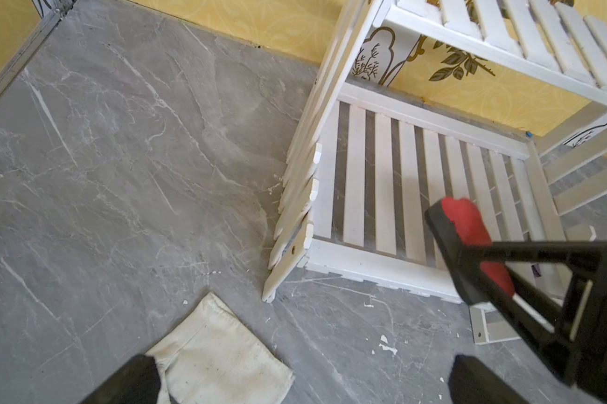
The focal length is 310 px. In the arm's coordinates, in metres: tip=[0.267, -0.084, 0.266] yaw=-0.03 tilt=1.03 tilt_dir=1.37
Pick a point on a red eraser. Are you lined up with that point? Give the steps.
Red eraser: at (460, 209)
Spot straight below the gripper: (227, 387)
Offset right in the picture ≈ 0.138 m
Offset up in the picture ≈ 0.103 m
Picture right, in the arm's axes = (cos(yaw), sin(yaw)) = (cos(-0.03), sin(-0.03)) = (1.000, -0.030)
Picture up, in the arm's axes = (-sin(yaw), cos(yaw)) = (0.030, 1.000)
Move = offset right × picture right + offset up × picture up = 0.138 × (1.000, -0.030) + 0.103 × (0.030, 1.000) = (0.141, 0.099) m
Target = tip + move = (0.267, -0.084) + (0.141, 0.099) = (0.408, 0.015) m
Distance to move = √(0.141² + 0.099²) = 0.172 m
Lined up (within 0.02 m)? 0.172 ≥ 0.02, so no
